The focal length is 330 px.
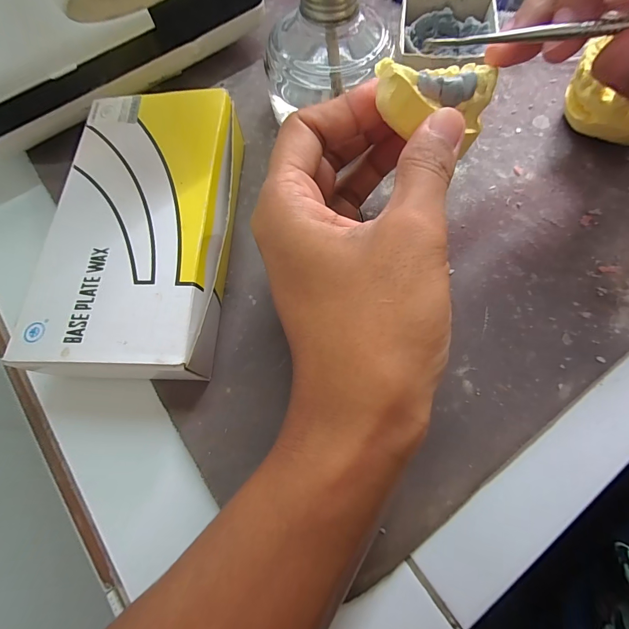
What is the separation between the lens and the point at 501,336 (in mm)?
162

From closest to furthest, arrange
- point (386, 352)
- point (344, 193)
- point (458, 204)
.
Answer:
point (386, 352) < point (344, 193) < point (458, 204)

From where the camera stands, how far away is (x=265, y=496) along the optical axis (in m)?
0.092

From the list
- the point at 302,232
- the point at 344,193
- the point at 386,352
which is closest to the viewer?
the point at 386,352

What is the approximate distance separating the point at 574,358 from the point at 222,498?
17.3 centimetres

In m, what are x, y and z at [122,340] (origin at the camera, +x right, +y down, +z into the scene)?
(-0.078, 0.011, 0.138)

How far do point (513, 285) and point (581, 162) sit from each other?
95 mm

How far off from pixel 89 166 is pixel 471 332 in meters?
0.211

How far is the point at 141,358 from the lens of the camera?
135 millimetres

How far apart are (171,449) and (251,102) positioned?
0.219 m

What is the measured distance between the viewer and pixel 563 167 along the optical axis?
0.195 metres

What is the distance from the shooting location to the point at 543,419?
0.481 ft

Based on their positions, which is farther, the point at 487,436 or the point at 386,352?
the point at 487,436

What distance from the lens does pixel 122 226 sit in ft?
0.527

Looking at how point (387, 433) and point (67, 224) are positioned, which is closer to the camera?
point (387, 433)

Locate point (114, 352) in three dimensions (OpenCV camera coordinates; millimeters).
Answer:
(-81, 16, 136)

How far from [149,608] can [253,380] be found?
8.6 centimetres

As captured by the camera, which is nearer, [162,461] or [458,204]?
[162,461]

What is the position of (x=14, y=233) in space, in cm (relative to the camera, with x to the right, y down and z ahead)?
(-17.4, -4.6, 19.9)

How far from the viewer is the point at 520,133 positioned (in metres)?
0.205

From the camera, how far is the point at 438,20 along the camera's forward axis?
0.210 metres

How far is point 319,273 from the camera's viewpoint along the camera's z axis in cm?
10.4

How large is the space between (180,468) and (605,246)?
244 millimetres
